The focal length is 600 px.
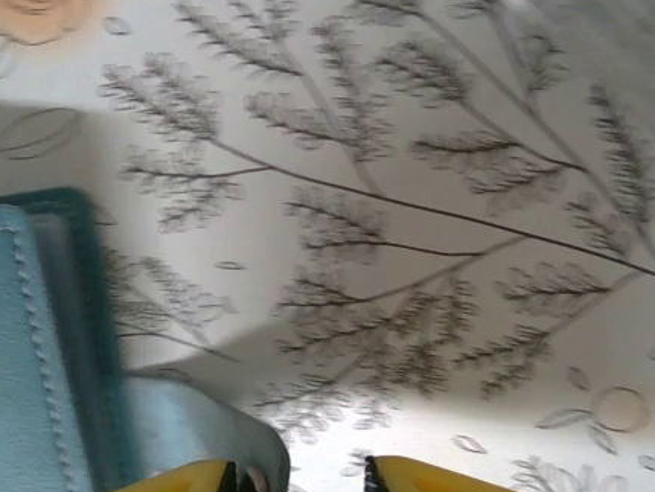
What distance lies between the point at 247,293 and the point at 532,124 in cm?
6.1

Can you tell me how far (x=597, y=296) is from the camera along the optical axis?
108 mm

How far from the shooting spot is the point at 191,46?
0.11 m

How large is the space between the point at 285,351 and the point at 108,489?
0.152 ft

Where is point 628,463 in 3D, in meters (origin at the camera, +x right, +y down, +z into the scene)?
(0.056, 0.041, 0.112)

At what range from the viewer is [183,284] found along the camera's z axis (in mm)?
119

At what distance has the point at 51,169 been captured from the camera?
0.391 feet

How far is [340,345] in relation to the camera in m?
0.12

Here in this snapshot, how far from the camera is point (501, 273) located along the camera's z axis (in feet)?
0.36

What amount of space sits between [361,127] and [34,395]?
75mm

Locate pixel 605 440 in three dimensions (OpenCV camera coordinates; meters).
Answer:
(0.052, 0.036, 0.112)

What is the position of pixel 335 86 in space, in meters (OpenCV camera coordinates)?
(0.001, -0.029, 0.108)

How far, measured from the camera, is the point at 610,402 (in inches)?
4.37

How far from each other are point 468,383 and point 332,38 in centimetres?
6.9

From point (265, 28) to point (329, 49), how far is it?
0.49 inches

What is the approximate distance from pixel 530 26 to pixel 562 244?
3.8cm

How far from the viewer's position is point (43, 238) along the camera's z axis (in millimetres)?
101

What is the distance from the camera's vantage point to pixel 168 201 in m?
0.12
